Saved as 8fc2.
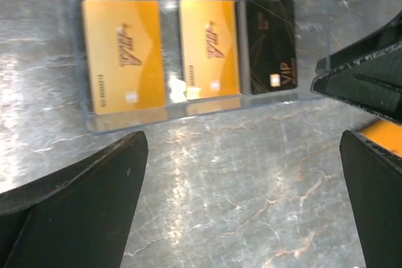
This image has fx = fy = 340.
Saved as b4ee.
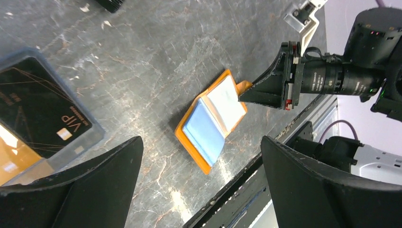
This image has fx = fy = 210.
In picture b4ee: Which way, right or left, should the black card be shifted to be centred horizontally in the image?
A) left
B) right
B)
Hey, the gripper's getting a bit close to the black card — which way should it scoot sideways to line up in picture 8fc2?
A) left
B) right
B)
